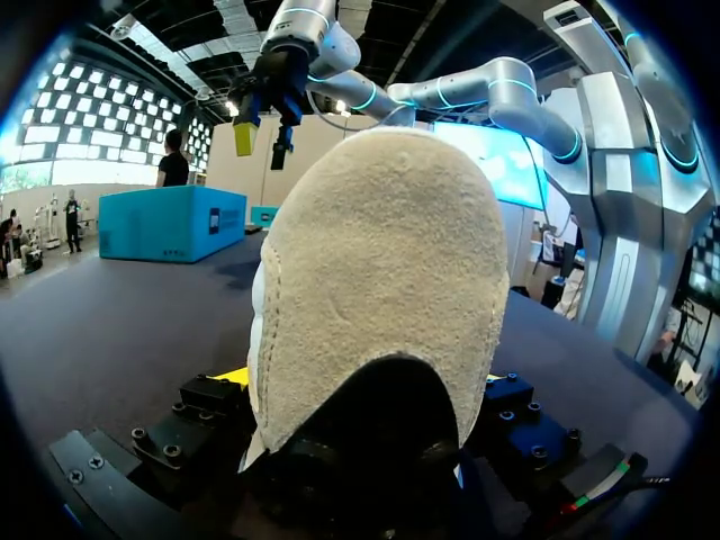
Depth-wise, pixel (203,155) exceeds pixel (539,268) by 7 ft.
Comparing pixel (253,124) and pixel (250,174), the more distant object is pixel (250,174).
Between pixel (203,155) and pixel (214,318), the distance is 21 ft.
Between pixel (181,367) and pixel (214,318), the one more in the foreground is pixel (181,367).
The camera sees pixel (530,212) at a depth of 8 ft.
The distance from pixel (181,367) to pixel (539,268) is 10 ft.
